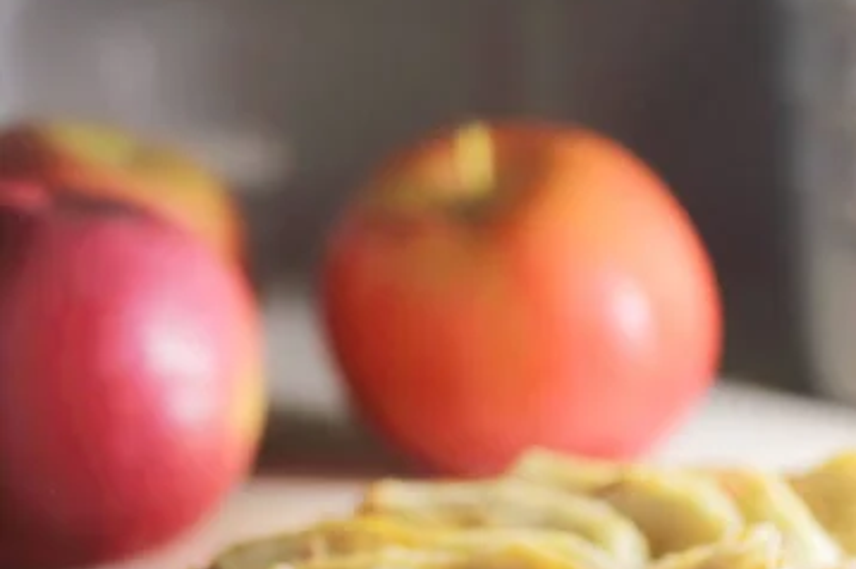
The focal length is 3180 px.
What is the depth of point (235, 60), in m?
0.853
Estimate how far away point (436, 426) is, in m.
0.652
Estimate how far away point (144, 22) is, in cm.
84.1
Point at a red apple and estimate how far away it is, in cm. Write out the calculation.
Position in the image: (517, 300)
Edge pixels: (321, 285), (718, 314)
Size in the image = √((718 − 321)² + (314 − 285)²) = 398 px
Physical size ≈ 8.2 cm
Distance from the camera = focal length × physical size / size in the image = 3180 × 8.2 / 398 = 65.5 cm
